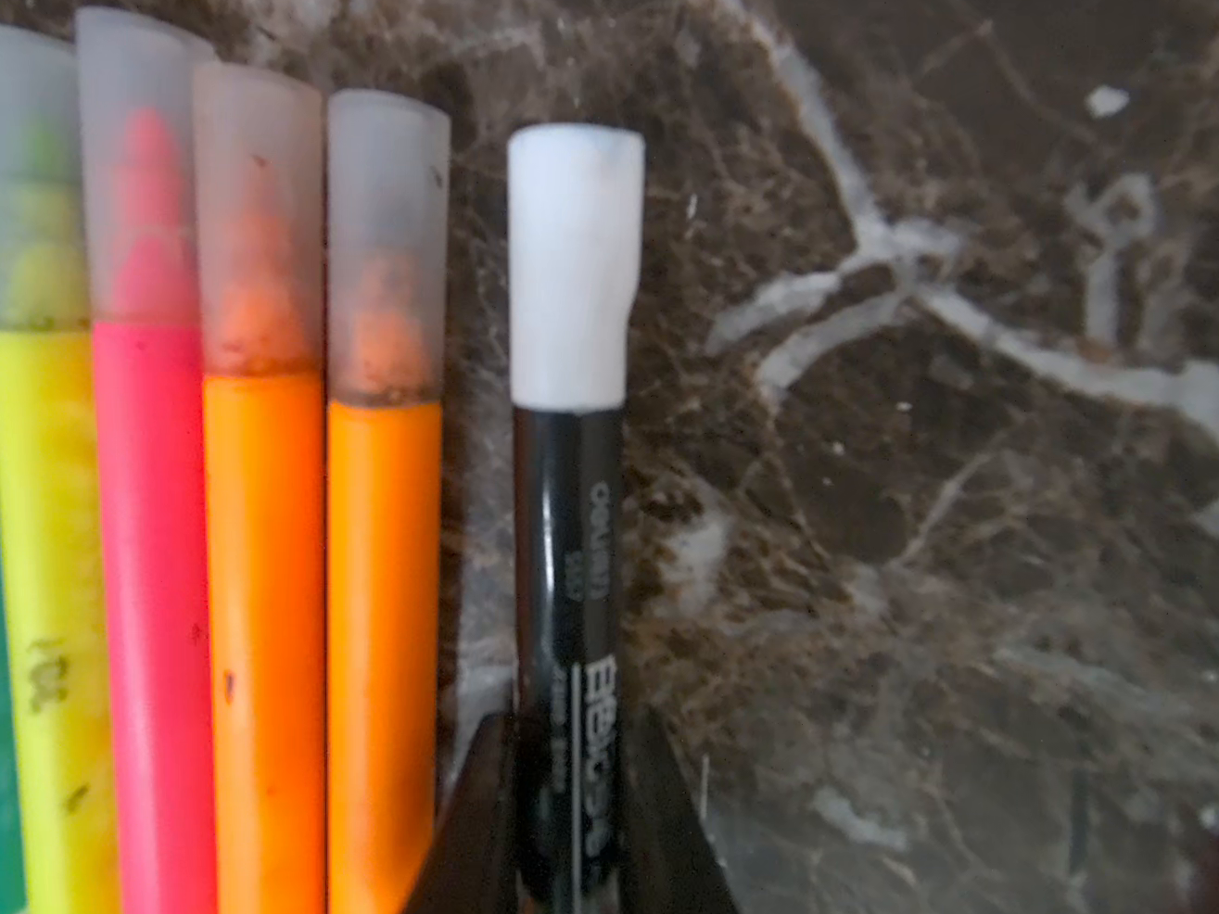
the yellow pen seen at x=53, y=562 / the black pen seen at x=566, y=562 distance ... 7.4 cm.
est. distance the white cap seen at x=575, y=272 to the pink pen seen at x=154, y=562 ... 7.1 cm.
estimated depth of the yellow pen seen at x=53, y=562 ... 8.8 cm.
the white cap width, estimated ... 1.6 cm.
